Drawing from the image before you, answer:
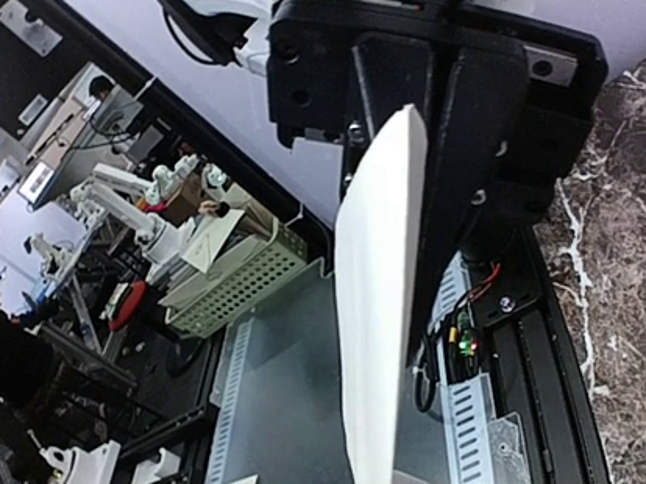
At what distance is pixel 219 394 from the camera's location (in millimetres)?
771

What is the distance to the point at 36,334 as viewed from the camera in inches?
98.11

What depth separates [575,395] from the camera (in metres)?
0.367

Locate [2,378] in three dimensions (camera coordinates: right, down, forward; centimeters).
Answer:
(-151.3, 61.6, 215.0)

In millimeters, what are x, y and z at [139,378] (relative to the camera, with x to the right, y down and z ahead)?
(-1197, 875, 3265)

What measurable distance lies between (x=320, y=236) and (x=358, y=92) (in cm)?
67.1

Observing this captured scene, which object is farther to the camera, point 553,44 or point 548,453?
point 548,453

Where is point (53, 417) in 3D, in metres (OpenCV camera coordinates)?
(-1.369, 0.867, 2.373)

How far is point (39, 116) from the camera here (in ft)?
2.381

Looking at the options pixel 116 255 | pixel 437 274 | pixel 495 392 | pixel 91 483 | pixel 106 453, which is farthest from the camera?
pixel 116 255

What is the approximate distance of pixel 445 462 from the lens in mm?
416

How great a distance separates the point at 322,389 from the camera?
0.605 metres

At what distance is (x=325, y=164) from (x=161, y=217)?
0.767 m

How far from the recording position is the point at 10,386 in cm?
218.0

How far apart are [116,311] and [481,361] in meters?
2.684

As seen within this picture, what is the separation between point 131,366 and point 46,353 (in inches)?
46.49

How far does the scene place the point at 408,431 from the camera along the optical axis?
0.469 meters

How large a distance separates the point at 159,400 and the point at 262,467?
2.489 metres

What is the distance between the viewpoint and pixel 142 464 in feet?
2.566

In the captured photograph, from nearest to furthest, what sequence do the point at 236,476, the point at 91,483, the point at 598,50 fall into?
the point at 598,50
the point at 236,476
the point at 91,483

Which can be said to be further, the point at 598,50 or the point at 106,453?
the point at 106,453

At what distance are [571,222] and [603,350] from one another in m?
0.155

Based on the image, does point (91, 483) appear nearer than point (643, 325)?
No
